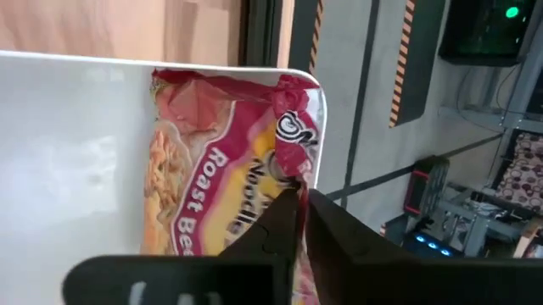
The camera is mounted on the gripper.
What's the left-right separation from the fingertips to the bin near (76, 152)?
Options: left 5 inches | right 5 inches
left 5 inches
